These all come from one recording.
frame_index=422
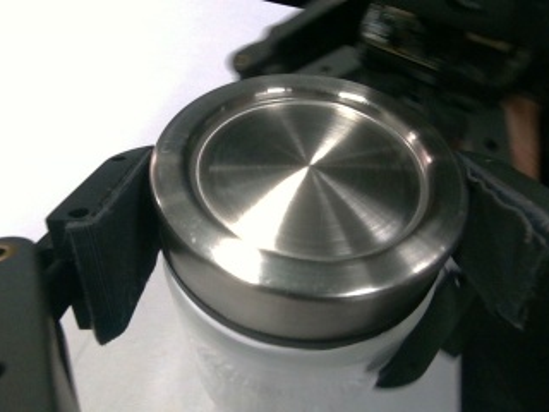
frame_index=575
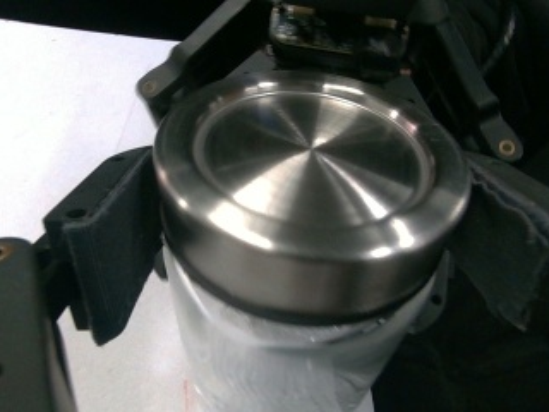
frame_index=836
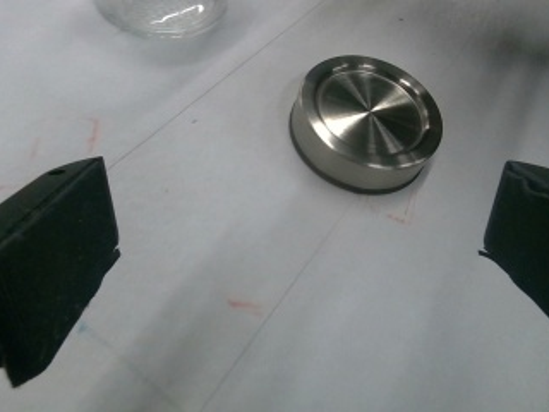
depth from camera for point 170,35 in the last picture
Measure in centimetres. 21 cm.
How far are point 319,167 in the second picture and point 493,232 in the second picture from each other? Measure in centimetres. 4 cm
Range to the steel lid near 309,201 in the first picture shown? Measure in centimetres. 8 cm or so.
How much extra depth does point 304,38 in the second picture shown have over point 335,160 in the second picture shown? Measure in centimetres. Just about 4 cm.
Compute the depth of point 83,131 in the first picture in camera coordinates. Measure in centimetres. Maybe 29 cm.
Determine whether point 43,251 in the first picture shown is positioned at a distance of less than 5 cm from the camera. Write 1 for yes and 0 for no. 0
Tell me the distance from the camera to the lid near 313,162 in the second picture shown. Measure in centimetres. About 9 cm.
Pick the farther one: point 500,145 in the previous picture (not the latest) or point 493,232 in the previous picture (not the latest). The more distant is point 500,145 in the previous picture (not the latest).
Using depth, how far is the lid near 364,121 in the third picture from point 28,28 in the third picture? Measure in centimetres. Straight line: 18 cm.
